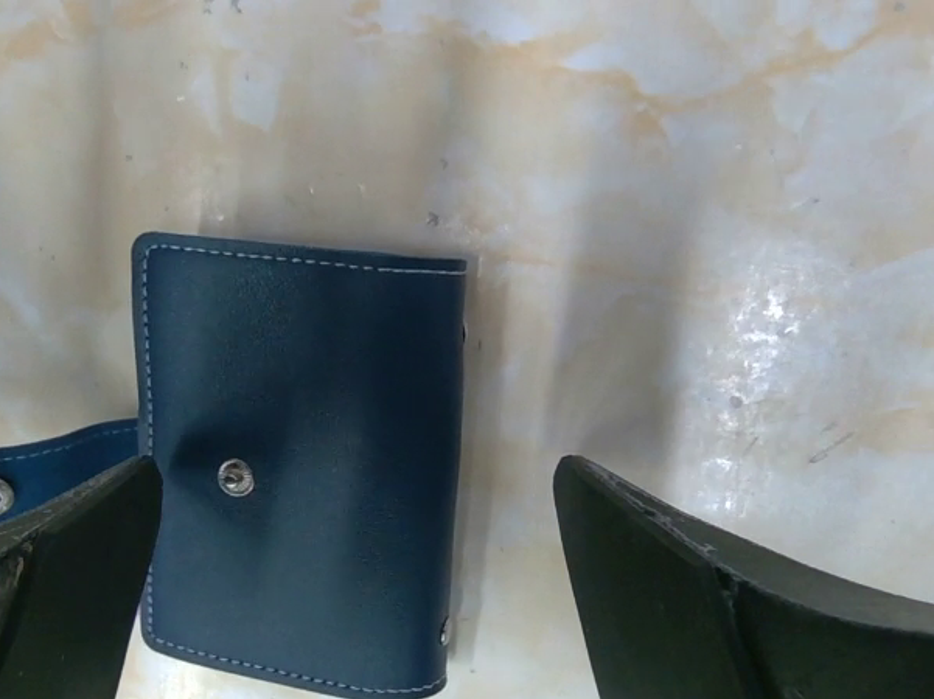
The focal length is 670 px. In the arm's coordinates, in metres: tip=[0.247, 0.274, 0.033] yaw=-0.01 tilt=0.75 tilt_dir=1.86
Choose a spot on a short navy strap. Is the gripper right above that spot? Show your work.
Short navy strap: at (42, 466)
Where the gripper would land: (357, 470)
Offset right in the picture ≈ -0.075 m
Offset up in the picture ≈ -0.003 m
Picture right, in the arm's axes = (cos(yaw), sin(yaw)) = (cos(-0.01), sin(-0.01)) = (1.000, -0.010)
Picture up, in the arm's axes = (-sin(yaw), cos(yaw)) = (0.010, 1.000)
Move = offset right * picture right + offset up * picture up = -0.075 * (1.000, -0.010) + (-0.003) * (0.010, 1.000) = (-0.075, -0.002) m
New position = tip + move = (0.247, 0.274) + (-0.075, -0.002) = (0.172, 0.272) m
Distance to move = sqrt((-0.075)^2 + (-0.002)^2) = 0.075 m
Lined up (within 0.02 m)? 0.075 >= 0.02, so no
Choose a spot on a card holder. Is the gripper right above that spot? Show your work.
Card holder: at (299, 337)
Where the gripper would land: (357, 470)
Offset right in the picture ≈ -0.011 m
Offset up in the picture ≈ 0.029 m
Picture right, in the arm's axes = (cos(yaw), sin(yaw)) = (cos(-0.01), sin(-0.01)) = (1.000, -0.010)
Picture up, in the arm's axes = (-sin(yaw), cos(yaw)) = (0.010, 1.000)
Move = offset right * picture right + offset up * picture up = -0.011 * (1.000, -0.010) + 0.029 * (0.010, 1.000) = (-0.011, 0.029) m
New position = tip + move = (0.247, 0.274) + (-0.011, 0.029) = (0.236, 0.303) m
Distance to move = sqrt((-0.011)^2 + 0.029^2) = 0.031 m
Lined up (within 0.02 m)? 0.031 >= 0.02, so no
